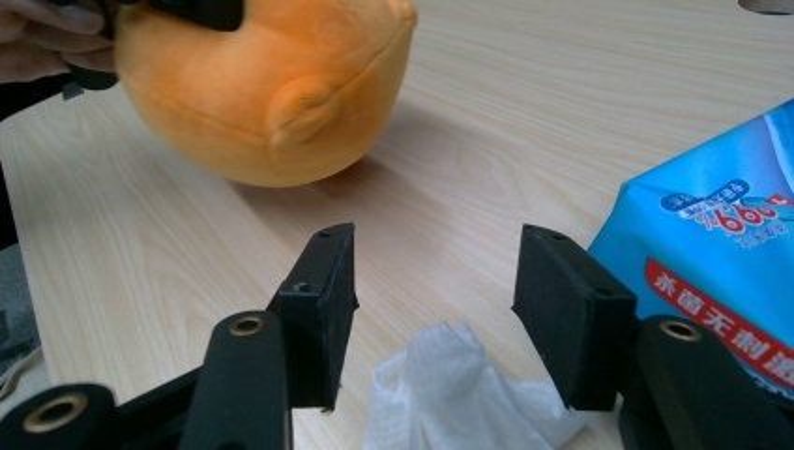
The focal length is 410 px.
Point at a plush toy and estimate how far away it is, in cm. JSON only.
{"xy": [266, 98], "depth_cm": 17.1}
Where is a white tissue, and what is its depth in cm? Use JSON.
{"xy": [444, 402], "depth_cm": 12.2}
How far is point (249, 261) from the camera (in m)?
0.230
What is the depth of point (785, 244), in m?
0.111
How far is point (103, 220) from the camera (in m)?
0.287
